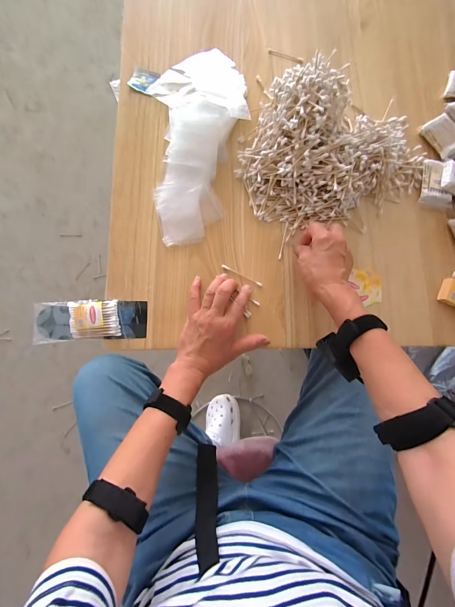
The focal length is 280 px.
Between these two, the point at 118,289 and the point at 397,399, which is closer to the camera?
the point at 397,399

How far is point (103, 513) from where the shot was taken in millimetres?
272

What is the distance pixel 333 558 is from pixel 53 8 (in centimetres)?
184.1

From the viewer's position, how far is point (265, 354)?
37.50 inches

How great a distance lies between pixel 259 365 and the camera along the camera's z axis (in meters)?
0.946

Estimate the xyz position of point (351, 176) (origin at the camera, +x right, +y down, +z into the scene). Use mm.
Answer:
(205, -210, 463)

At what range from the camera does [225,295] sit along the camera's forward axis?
0.420m

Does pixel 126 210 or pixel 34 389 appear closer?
pixel 126 210

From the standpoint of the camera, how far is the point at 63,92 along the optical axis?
108.3 centimetres

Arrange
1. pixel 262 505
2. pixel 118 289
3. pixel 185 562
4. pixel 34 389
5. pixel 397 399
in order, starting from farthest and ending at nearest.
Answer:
1. pixel 34 389
2. pixel 118 289
3. pixel 262 505
4. pixel 185 562
5. pixel 397 399

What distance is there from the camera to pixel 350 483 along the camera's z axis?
39.9 centimetres

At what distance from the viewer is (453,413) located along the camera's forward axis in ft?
0.865

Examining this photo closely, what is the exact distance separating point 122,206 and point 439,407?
509mm

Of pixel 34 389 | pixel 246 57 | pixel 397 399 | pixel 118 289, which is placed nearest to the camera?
pixel 397 399

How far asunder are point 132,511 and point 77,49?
1533mm

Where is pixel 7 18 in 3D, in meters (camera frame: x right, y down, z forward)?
(-0.853, -1.104, 1.092)

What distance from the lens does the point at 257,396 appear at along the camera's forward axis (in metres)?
0.929

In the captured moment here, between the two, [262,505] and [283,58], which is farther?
[283,58]

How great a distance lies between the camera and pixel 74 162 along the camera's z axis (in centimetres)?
103.1

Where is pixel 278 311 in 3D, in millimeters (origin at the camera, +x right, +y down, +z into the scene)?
(84, 13, 467)

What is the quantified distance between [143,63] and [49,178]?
0.666 meters

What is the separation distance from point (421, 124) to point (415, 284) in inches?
12.33

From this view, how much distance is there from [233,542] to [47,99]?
1.468 meters
